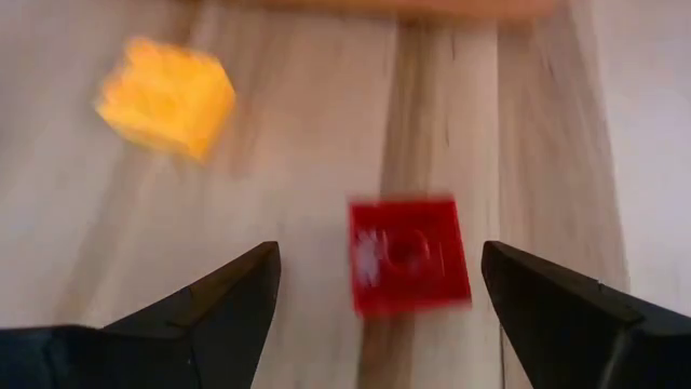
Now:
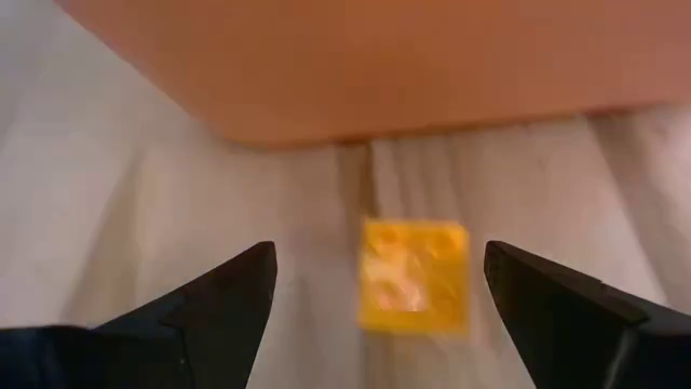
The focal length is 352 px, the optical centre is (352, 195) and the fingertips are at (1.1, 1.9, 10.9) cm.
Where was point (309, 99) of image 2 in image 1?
out of view
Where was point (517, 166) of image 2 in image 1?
[319, 50]
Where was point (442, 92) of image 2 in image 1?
out of view
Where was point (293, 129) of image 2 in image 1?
out of view
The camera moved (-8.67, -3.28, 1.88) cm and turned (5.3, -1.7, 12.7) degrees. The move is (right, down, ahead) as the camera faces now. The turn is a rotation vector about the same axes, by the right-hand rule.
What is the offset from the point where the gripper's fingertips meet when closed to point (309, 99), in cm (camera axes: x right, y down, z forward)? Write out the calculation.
In image 1: out of view, so can't triangulate
Depth ~ 11.8 cm
Right of the camera = (x - centre x) * depth / focal length = (309 - 352) * 11.8 / 352 = -1.4 cm
Down from the camera = (y - centre y) * depth / focal length = (99 - 195) * 11.8 / 352 = -3.2 cm
Offset = (right, down, depth) - fingertips = (-1.4, -3.2, 11.8) - (1.1, 1.9, 10.9) = (-2.5, -5.1, 0.9) cm
Is that point where the fingertips would close? no
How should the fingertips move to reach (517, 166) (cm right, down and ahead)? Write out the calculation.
In image 1: (319, 50)
Lens distortion: small
Without the rotation = (319, 50) rotated by (-5.3, 1.7, -12.7) degrees = (304, 96)
Shift in x = 304 - 517 = -213 px
Pixels from centre = 304 - 352 = -48 px
Depth = (focal length * move right - pixels from centre * move ahead) / shift = (352 * (-8.67) - (-48) * 1.88) / (-213) = (-3051.84 - (-90.24)) / (-213) = -2961.6 / (-213) = 13.9 cm
Right of the camera = (x - centre x) * depth / focal length = (517 - 352) * 13.9 / 352 = 6.5 cm
Down from the camera = (y - centre y) * depth / focal length = (166 - 195) * 13.9 / 352 = -1.1 cm
Offset = (right, down, depth) - fingertips = (6.5, -1.1, 13.9) - (1.1, 1.9, 10.9) = (5.4, -3.0, 3.0) cm
Is that point where the fingertips would close? no
